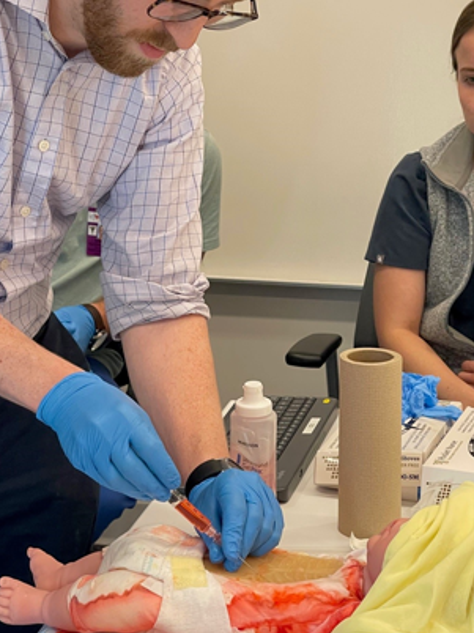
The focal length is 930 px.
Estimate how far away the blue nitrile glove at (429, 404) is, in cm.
166.2
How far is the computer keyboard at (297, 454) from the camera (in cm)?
163.4
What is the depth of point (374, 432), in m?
1.231
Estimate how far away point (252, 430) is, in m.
1.329
